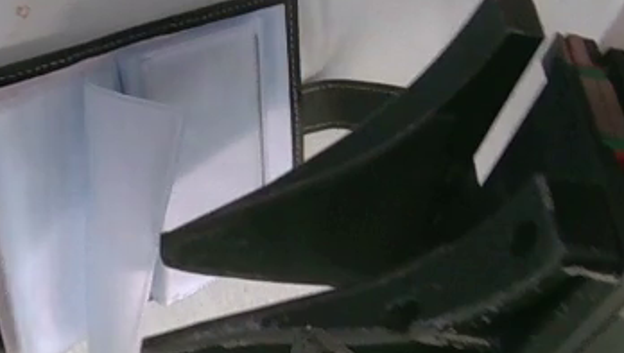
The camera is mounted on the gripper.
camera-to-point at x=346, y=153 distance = 22.2 centimetres
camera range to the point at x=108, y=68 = 25.0 centimetres
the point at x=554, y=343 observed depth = 16.7 centimetres
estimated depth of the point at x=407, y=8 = 36.3 centimetres
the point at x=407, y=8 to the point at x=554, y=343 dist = 22.4 centimetres
